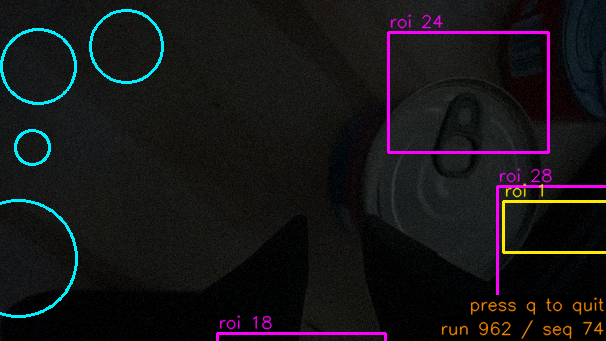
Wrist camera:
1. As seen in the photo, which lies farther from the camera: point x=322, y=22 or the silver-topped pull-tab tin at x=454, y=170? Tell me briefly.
Point x=322, y=22 is the farther one.
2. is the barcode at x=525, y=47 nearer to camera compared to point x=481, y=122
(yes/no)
No.
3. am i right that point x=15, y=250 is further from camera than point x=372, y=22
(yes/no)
No.
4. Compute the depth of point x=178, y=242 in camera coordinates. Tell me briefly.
Point x=178, y=242 sits about 13.1 cm away.
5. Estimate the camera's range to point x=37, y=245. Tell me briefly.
Its depth is about 11.7 cm.
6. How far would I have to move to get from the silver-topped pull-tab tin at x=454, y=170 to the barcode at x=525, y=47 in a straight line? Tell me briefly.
Roughly 8.7 cm in a straight line.
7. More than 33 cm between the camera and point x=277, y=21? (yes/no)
No.
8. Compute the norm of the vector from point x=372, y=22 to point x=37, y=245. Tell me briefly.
Looks like 17.0 cm.
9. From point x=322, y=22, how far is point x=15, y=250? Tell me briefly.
roughly 15.5 cm
